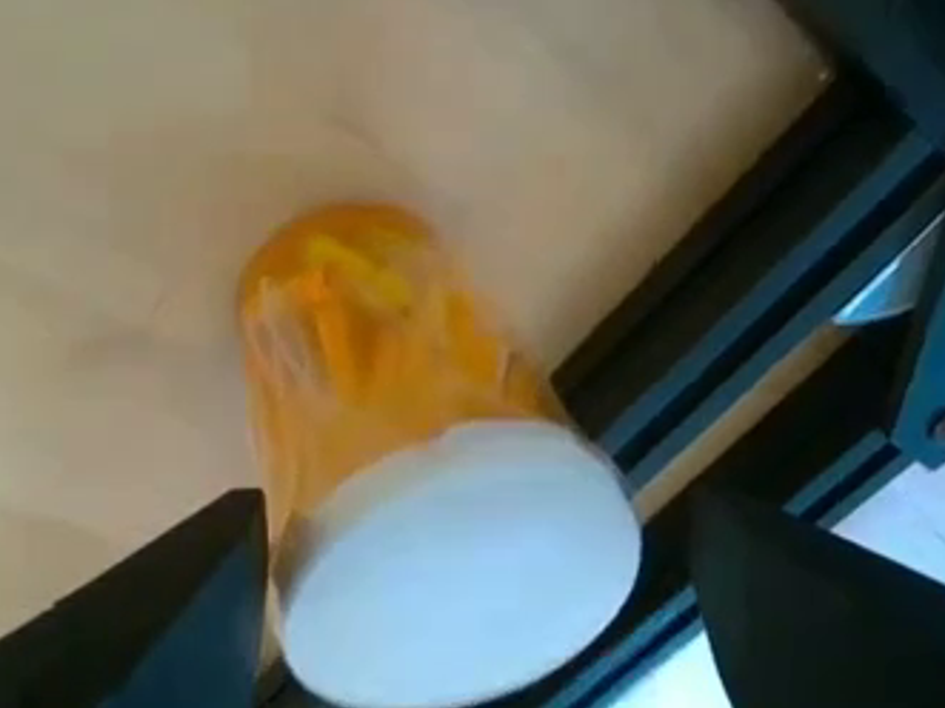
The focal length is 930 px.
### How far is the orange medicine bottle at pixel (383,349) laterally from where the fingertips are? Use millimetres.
10mm left, approximately.

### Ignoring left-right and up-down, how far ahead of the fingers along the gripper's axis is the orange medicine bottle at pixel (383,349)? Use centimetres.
Roughly 1.4cm ahead of the tips.

